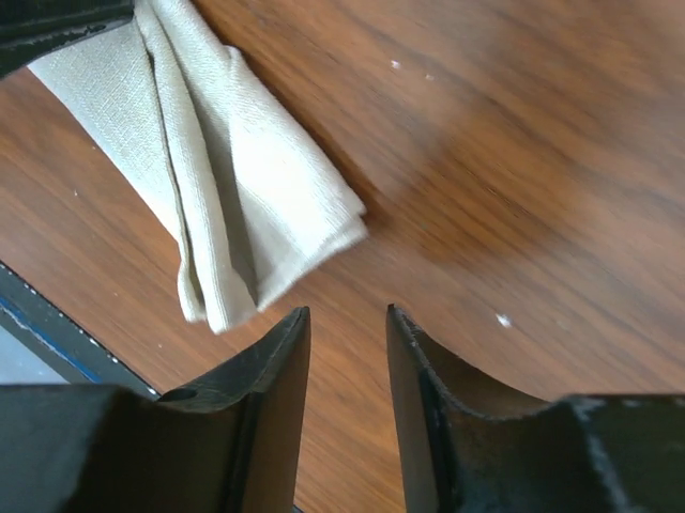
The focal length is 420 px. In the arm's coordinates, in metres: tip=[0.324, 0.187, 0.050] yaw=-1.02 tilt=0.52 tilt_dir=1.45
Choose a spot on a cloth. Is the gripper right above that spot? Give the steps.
Cloth: pixel (255, 207)
Going straight down, the gripper lands at: (385, 261)
Offset right in the image ≈ -0.054 m
Offset up in the image ≈ 0.020 m
Image right, in the arm's axes = (cos(yaw), sin(yaw)) = (cos(-1.02), sin(-1.02)) = (0.523, -0.852)
Image up, in the arm's axes = (-sin(yaw), cos(yaw)) = (0.852, 0.523)
Move = offset right * image right + offset up * image up = -0.054 * (0.523, -0.852) + 0.020 * (0.852, 0.523) = (-0.011, 0.056) m
Goal = tip + move = (0.324, 0.187) + (-0.011, 0.056) = (0.313, 0.243) m
Distance to move = sqrt((-0.011)^2 + 0.056^2) = 0.057 m
Lined up (within 0.02 m)? 0.057 >= 0.02, so no
